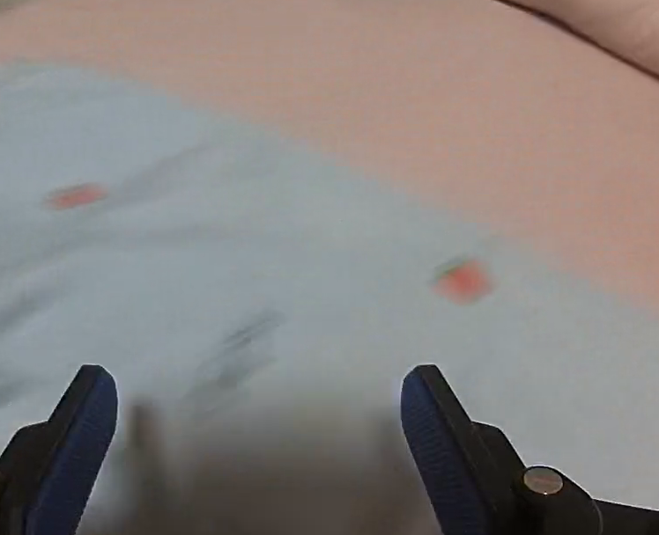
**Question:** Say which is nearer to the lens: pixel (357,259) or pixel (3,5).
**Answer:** Pixel (357,259).

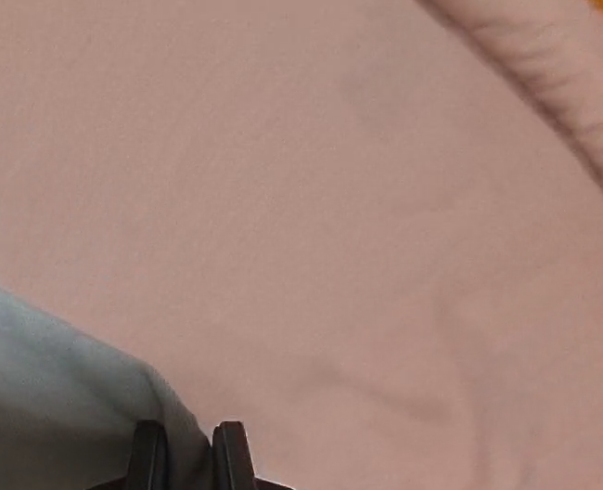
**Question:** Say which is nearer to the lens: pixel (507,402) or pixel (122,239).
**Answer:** Pixel (122,239).

